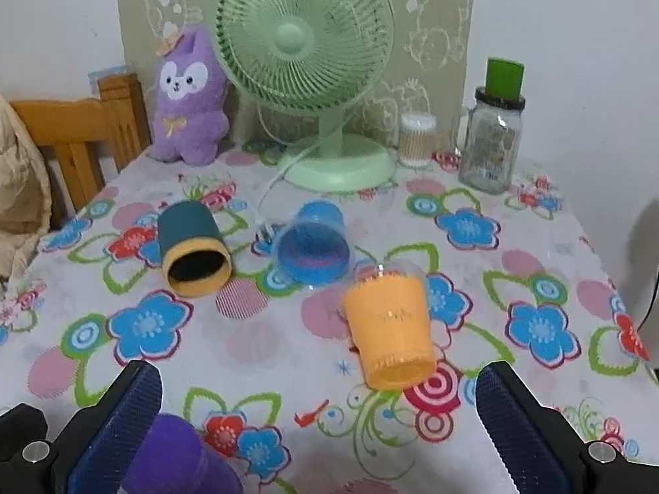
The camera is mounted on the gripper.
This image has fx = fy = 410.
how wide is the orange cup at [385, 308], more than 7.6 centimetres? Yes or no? no
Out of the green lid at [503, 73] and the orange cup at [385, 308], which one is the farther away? the green lid
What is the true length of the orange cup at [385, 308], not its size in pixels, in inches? 3.6 inches
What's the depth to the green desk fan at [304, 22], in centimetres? 38.0 centimetres
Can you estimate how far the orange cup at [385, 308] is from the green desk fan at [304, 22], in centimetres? 30.3 centimetres
